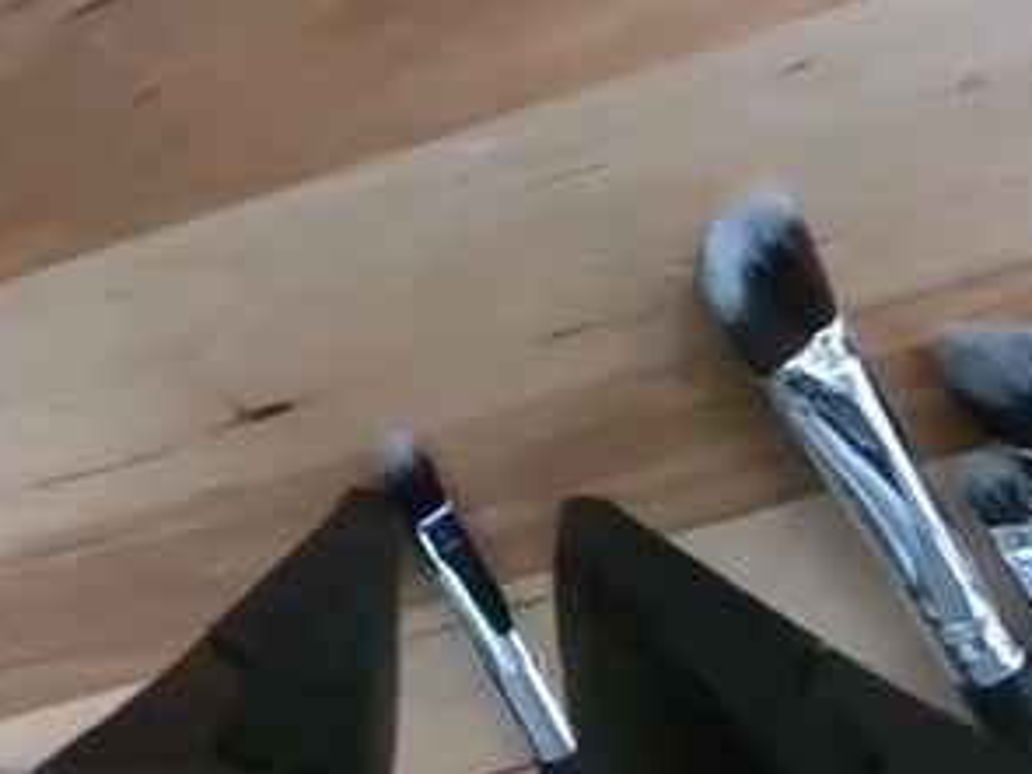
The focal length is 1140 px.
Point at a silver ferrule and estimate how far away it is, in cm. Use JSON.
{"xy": [827, 397], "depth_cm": 9.7}
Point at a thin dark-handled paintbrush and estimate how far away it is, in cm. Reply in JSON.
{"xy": [1005, 365], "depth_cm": 9.8}
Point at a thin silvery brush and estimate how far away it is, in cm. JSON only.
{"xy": [764, 281], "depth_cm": 9.6}
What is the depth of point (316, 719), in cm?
6.4
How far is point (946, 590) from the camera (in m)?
0.100
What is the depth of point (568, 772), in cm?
10.5
